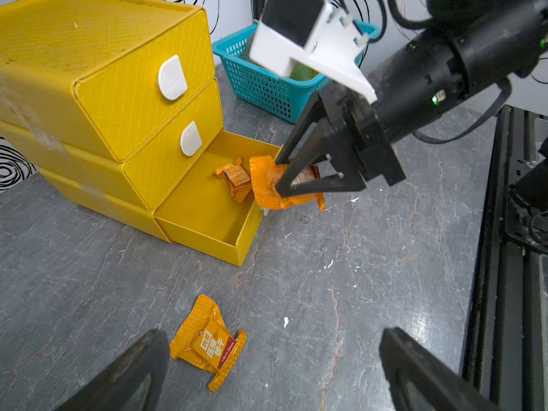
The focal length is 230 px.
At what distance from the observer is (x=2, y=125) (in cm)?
24.8

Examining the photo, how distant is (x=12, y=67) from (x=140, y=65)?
90 mm

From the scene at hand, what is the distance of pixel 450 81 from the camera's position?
0.502 ft

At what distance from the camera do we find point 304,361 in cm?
26.1

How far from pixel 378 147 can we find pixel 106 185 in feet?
0.940

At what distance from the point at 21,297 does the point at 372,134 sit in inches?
17.77

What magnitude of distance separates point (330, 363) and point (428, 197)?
308 mm

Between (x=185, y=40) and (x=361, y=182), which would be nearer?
(x=361, y=182)

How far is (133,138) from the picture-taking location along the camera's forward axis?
8.84 inches

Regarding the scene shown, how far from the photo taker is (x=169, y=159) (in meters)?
0.282

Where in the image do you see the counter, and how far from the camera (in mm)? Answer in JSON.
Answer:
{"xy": [53, 284], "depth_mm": 308}

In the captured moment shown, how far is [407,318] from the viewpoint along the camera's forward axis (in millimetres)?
290

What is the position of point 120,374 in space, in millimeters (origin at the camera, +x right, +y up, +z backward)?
(-46, -47, -68)

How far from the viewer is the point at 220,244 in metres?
0.286

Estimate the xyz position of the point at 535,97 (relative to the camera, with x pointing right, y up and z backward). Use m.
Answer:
(0.609, 0.236, -0.537)

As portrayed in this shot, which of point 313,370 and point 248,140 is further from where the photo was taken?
point 248,140

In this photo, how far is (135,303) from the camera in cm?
29.5

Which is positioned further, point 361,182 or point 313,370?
point 313,370
